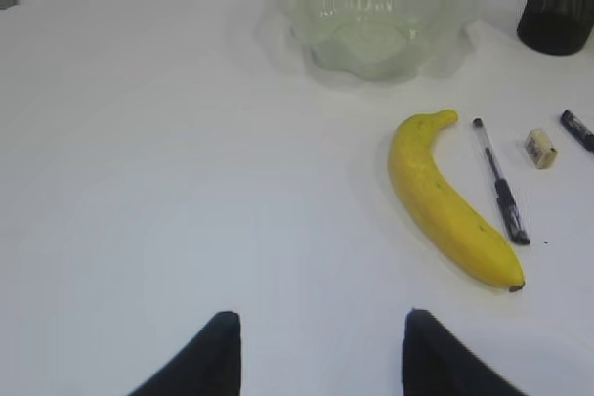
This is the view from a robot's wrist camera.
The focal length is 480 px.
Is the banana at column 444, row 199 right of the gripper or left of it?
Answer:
Right.
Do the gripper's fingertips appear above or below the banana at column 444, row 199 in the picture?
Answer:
In the picture, the gripper's fingertips are below the banana at column 444, row 199.
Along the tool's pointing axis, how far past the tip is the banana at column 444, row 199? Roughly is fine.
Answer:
I'd say 26 centimeters.
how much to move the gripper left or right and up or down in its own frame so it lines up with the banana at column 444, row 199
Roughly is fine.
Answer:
It's 10 centimeters right and 5 centimeters down.
